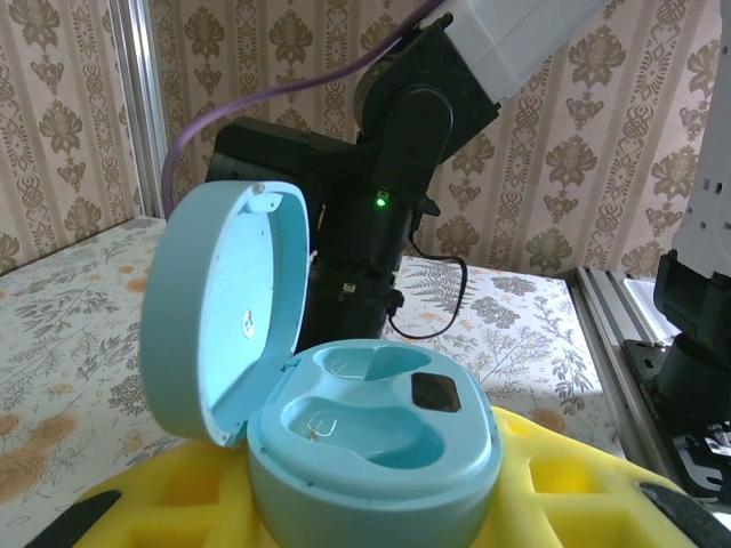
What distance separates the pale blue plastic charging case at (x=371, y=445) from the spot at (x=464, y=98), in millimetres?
I get 204 mm.

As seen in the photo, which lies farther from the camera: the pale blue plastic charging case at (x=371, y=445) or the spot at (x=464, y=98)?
The spot at (x=464, y=98) is the more distant one.

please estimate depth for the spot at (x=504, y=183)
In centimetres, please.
65.7 cm, roughly.

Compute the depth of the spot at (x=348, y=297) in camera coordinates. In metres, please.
Depth: 0.266 m.

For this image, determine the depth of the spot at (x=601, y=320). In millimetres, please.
541 mm from the camera.

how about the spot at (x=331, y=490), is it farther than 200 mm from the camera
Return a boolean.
False

